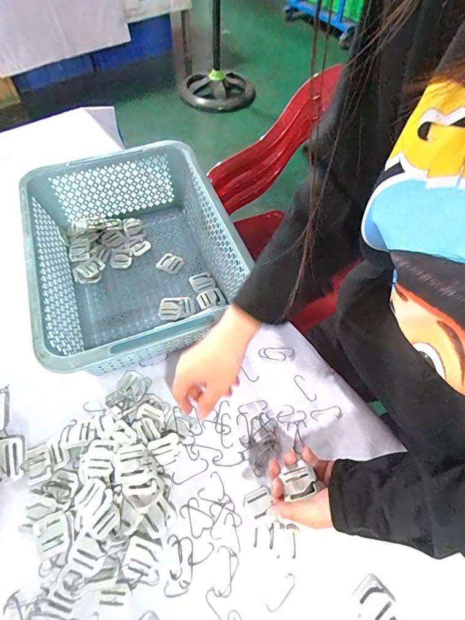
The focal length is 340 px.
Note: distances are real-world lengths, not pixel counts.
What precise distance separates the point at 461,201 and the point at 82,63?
2.792m

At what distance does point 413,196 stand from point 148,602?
0.465 metres

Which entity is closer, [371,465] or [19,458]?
[371,465]

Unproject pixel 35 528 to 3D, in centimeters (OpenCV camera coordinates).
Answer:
(-23.1, 25.6, 39.8)

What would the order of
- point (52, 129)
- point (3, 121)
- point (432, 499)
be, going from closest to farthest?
point (432, 499) < point (52, 129) < point (3, 121)

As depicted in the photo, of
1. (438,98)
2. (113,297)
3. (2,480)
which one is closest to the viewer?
(438,98)

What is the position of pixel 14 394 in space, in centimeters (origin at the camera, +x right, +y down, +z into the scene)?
(-31.2, 12.1, 48.7)

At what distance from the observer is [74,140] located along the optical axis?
96.7 cm

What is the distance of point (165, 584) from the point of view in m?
0.381

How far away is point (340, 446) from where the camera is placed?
17.96 inches

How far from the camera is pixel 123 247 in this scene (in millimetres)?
632

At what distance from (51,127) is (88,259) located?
52.5cm

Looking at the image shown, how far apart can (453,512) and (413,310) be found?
0.183m

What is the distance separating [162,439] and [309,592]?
23.7 cm

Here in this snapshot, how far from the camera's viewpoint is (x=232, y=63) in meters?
2.310

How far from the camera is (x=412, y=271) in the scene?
0.679 feet

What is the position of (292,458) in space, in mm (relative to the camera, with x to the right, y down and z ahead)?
(65, 162, 372)

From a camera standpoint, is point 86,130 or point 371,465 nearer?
point 371,465

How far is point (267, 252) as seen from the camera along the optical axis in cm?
36.5

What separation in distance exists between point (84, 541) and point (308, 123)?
37.45 inches

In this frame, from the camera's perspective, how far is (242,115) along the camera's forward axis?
2.228 m

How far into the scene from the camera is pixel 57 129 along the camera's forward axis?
0.904 meters

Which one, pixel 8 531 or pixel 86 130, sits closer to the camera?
pixel 8 531
